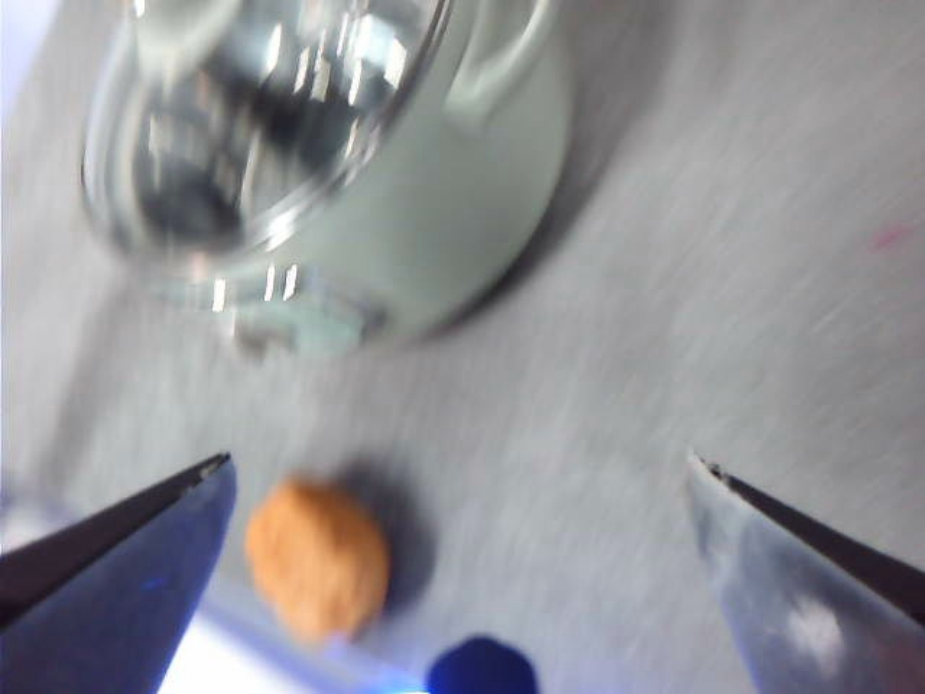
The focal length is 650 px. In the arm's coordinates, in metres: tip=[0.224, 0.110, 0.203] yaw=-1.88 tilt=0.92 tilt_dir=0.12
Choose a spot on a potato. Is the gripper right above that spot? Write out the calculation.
Potato: pixel (318, 555)
Going straight down, the gripper lands at: (689, 587)
Error right in the picture ≈ -0.162 m
Error up in the picture ≈ 0.014 m
Picture right, in the arm's axes = (cos(yaw), sin(yaw)) = (cos(-1.88), sin(-1.88)) = (-0.304, -0.953)
Picture up, in the arm's axes = (-sin(yaw), cos(yaw)) = (0.953, -0.304)
Move = error right × picture right + error up × picture up = -0.162 × (-0.304, -0.953) + 0.014 × (0.953, -0.304) = (0.063, 0.150) m
Goal = tip + move = (0.224, 0.110) + (0.063, 0.150) = (0.287, 0.260) m
Distance to move = √(0.063² + 0.150²) = 0.163 m
Lined up (within 0.02 m)? 0.163 ≥ 0.02, so no
